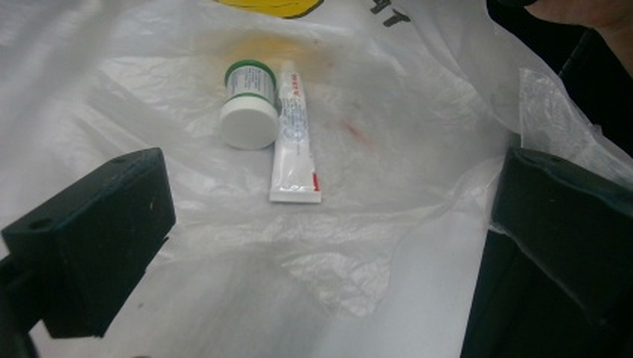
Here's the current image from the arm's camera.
### distance from camera to the tube @ (294, 140) (centimeters)? Number only.
23.7

### Depth-wise, pixel (241, 227) or pixel (179, 99): which comes first?
pixel (241, 227)

### What's the camera-distance offset of pixel (324, 18) beyond pixel (466, 334) (centimeters)? Number only.
16.7

### Please tell me the depth of pixel (351, 287) as seen from the camera. (in centimeters) Number only.
18.8

### How far off is pixel (426, 94) from whoever took this picture (centimeters)? Number only.
30.5

